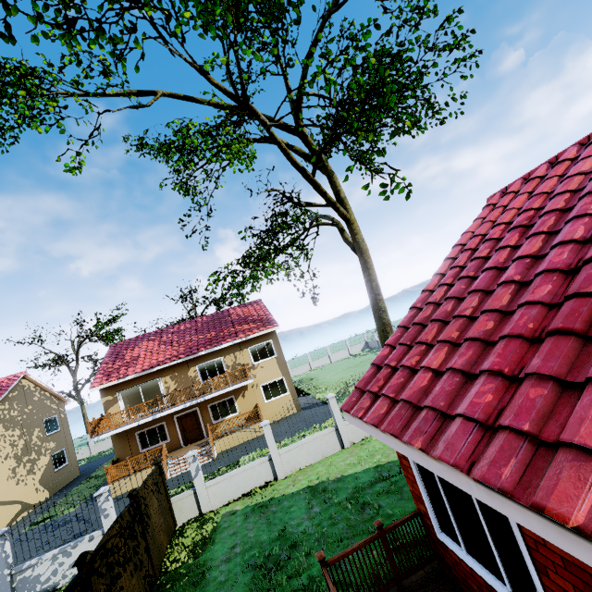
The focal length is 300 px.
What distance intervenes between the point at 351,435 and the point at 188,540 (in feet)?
23.9

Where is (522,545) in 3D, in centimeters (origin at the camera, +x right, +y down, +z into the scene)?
(237, 261, 310)

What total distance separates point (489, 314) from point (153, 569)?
1123cm

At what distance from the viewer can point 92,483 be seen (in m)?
22.6

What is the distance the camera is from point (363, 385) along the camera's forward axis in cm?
549

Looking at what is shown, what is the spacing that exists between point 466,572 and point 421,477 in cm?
128

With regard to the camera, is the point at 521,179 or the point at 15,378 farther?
the point at 15,378

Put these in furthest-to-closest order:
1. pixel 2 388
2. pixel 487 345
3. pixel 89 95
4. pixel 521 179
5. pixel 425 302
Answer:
pixel 2 388, pixel 89 95, pixel 521 179, pixel 425 302, pixel 487 345

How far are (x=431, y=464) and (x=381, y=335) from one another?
1780 centimetres

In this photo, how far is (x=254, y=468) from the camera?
12.3m

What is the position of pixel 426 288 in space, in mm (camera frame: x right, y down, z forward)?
(2758, -166, 6238)

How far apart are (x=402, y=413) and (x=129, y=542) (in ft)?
28.4

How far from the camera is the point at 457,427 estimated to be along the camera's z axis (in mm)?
2916

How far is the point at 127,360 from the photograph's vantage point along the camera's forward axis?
22.4 meters

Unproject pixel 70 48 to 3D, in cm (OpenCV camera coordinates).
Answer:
(-675, -742, 888)

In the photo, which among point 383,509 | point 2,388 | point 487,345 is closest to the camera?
point 487,345

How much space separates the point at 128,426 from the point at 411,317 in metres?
18.8

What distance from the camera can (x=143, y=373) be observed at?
20.8 m

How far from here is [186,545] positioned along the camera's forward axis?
32.2ft

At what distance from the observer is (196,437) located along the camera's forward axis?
21.2 meters

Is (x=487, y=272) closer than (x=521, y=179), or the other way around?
(x=487, y=272)

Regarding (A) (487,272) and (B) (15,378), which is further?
(B) (15,378)

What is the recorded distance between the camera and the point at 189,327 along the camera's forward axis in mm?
25781
